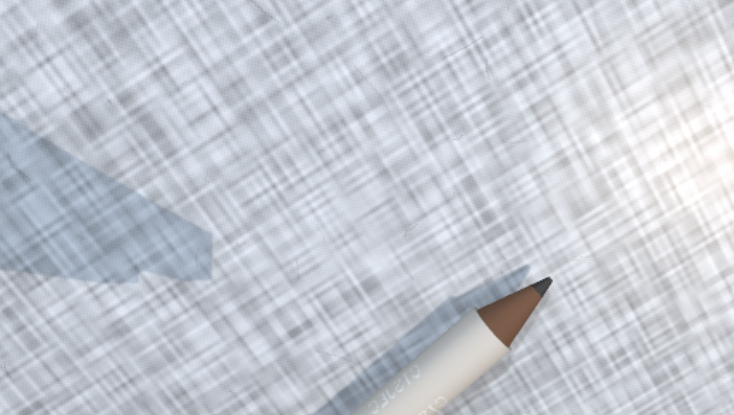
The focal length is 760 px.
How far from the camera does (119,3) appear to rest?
0.725 feet

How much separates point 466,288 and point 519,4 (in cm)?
8.9

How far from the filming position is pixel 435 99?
230mm

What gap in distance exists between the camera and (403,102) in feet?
0.756

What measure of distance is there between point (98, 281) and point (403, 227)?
0.313ft

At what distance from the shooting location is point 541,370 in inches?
9.96

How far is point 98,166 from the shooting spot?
0.231 metres

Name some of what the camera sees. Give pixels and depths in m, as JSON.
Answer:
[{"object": "marker", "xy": [400, 402], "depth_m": 0.235}]

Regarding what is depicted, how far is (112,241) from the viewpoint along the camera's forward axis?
237 millimetres

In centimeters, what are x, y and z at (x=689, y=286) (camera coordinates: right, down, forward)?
(10.8, 2.6, 24.8)

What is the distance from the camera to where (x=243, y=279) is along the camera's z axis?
0.241 metres

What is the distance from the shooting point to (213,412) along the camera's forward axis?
252mm

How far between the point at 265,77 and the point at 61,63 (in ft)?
0.187

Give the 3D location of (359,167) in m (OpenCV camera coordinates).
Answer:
(-0.002, -0.012, 0.234)
